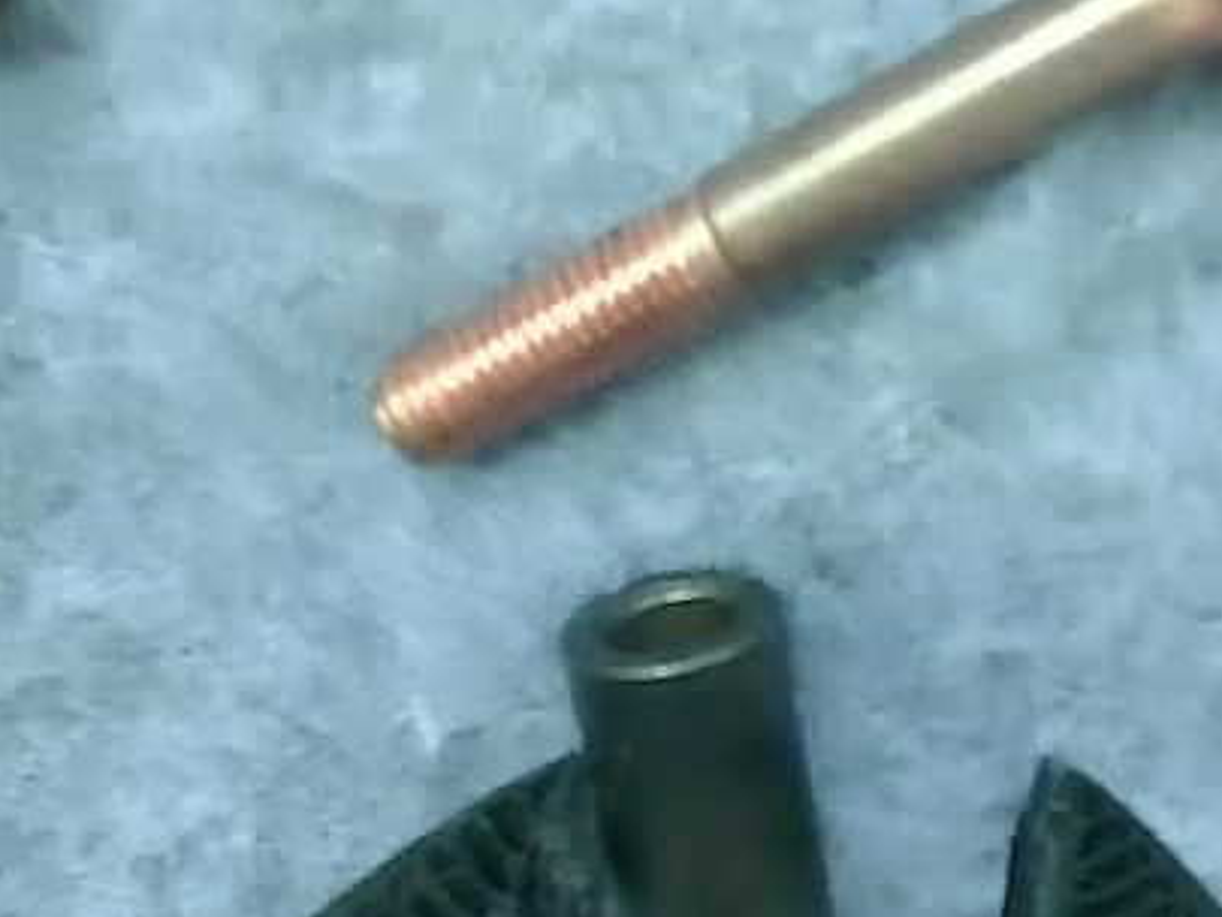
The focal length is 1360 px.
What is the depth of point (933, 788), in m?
0.121
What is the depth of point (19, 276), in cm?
10.6
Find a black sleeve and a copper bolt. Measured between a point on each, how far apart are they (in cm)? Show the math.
Black sleeve: at (698, 794), depth ~ 10.5 cm
Copper bolt: at (909, 125), depth ~ 9.1 cm
Difference in the image plane ~ 4.9 cm
Depth difference = 10.5 - 9.1 = 1.4 cm
Distance = sqrt(difference in the image plane**2 + depth difference**2) = sqrt(4.9**2 + 1.4**2) = 5.1 cm
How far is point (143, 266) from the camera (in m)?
0.105
